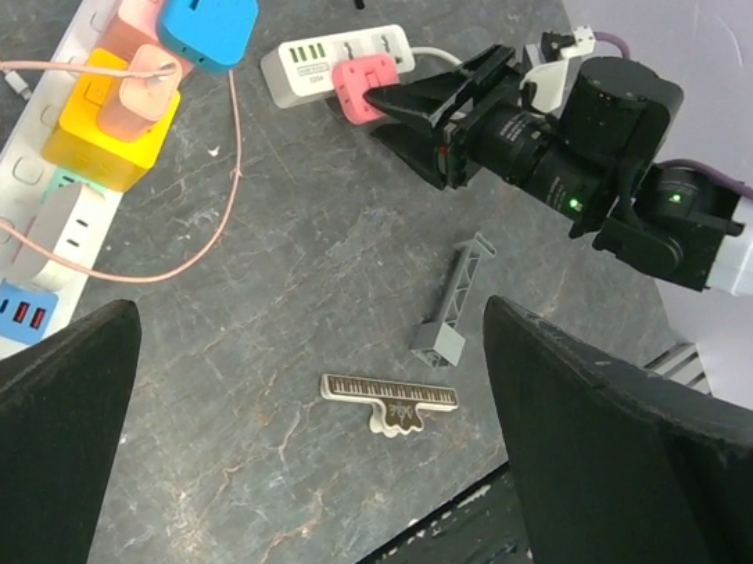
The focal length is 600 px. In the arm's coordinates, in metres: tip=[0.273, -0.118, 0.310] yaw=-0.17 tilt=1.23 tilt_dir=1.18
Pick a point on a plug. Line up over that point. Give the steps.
Plug: at (362, 85)
Spot straight below the gripper: (74, 373)
Offset right in the image ~ 0.208 m
Offset up in the image ~ 0.250 m
Image right, in the arm's axes = (cos(yaw), sin(yaw)) = (cos(-0.17), sin(-0.17)) = (0.986, -0.169)
Image up, in the arm's axes = (-sin(yaw), cos(yaw)) = (0.169, 0.986)
Move = offset right * image right + offset up * image up = 0.208 * (0.986, -0.169) + 0.250 * (0.169, 0.986) = (0.247, 0.211) m
Goal = tip + move = (0.273, -0.118) + (0.247, 0.211) = (0.520, 0.093) m
Distance to move = sqrt(0.247**2 + 0.211**2) = 0.325 m
Lined up to begin with (within 0.02 m)? 0.325 >= 0.02, so no
